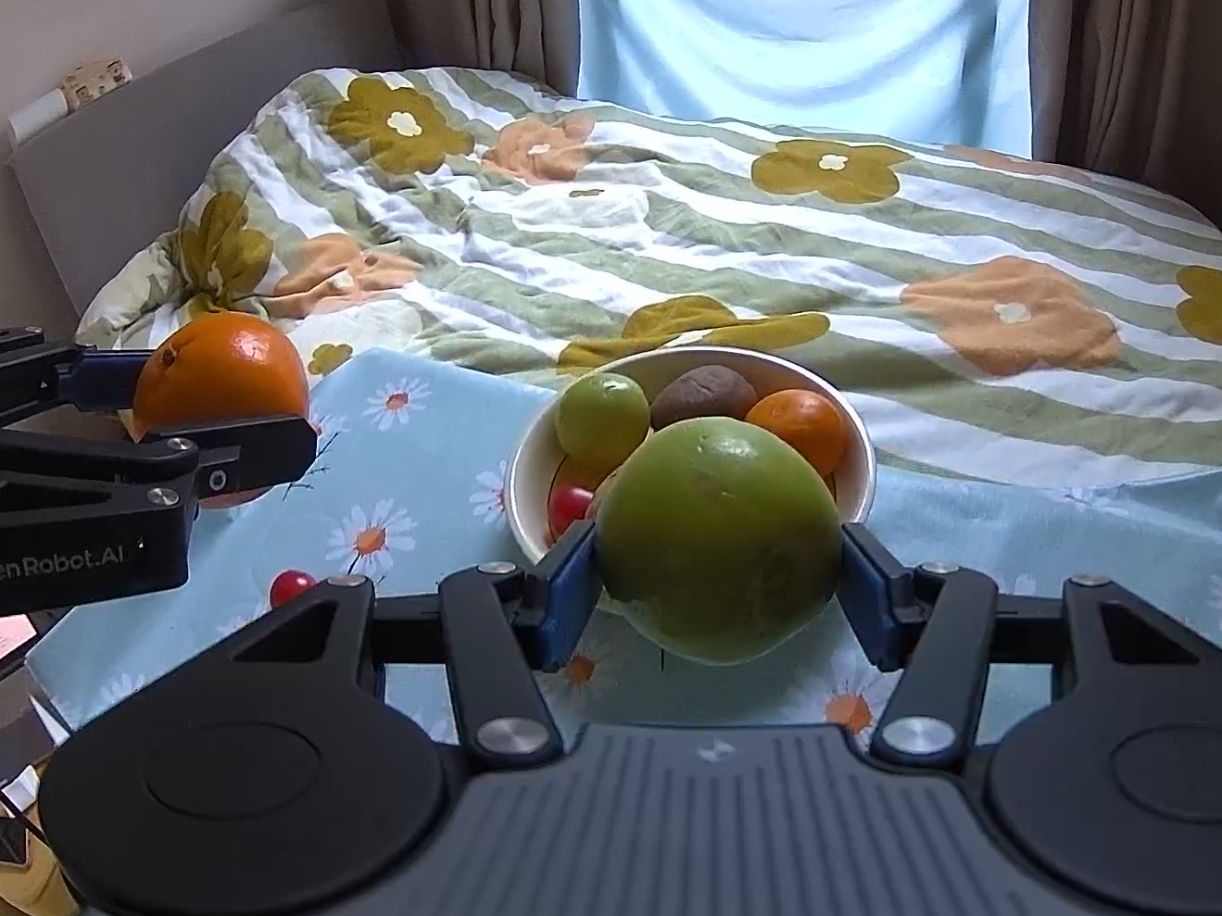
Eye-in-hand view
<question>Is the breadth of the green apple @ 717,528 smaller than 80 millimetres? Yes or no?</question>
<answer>Yes</answer>
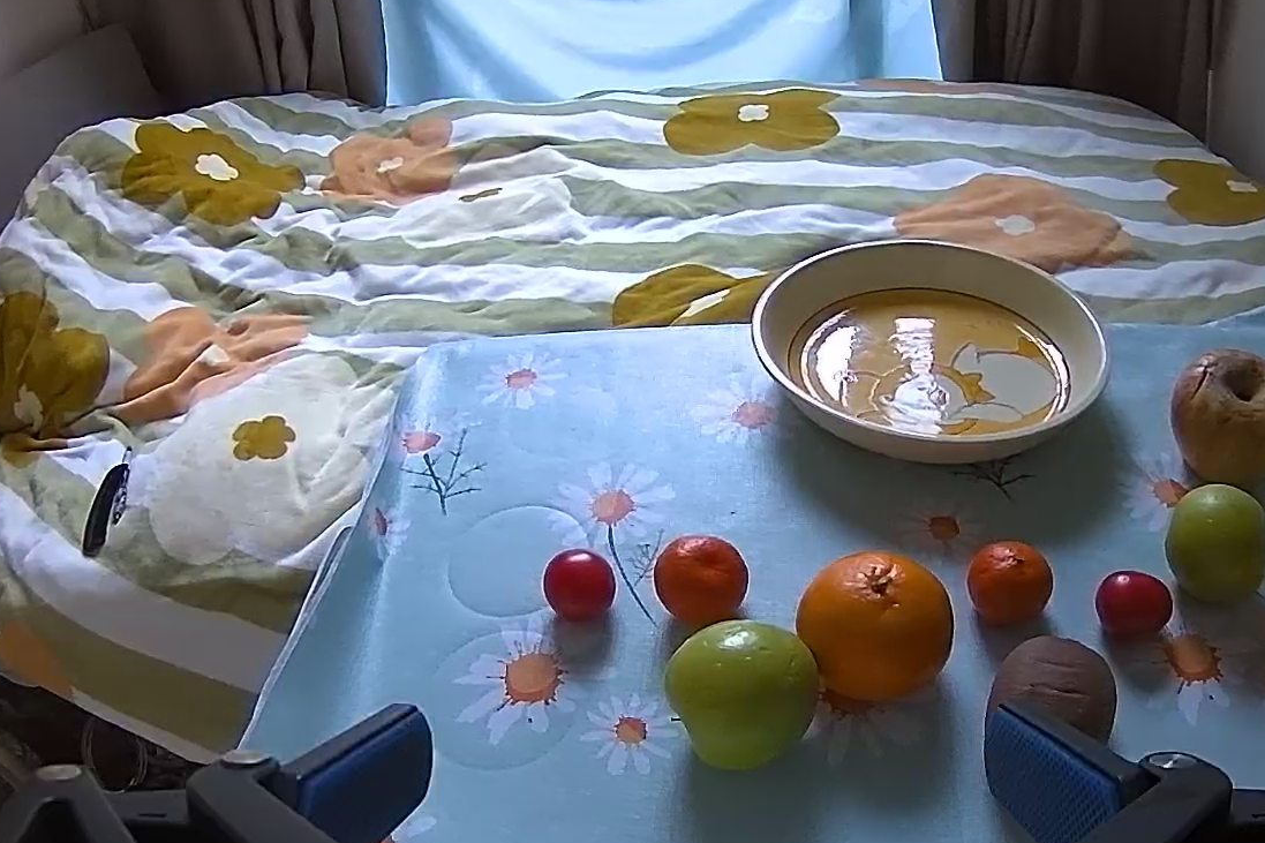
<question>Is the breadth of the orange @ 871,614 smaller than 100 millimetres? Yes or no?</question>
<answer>Yes</answer>
